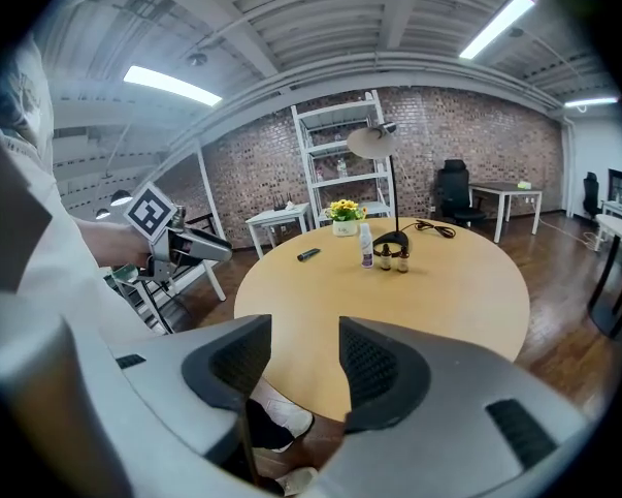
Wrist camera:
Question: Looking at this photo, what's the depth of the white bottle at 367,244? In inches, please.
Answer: approx. 18.0in

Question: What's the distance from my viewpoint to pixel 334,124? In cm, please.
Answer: approx. 191.7cm

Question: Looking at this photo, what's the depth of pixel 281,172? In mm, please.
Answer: approx. 2470mm

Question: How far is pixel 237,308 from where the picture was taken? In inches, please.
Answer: approx. 16.8in

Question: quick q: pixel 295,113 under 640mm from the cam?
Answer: no

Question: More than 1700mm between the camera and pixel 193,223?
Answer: yes

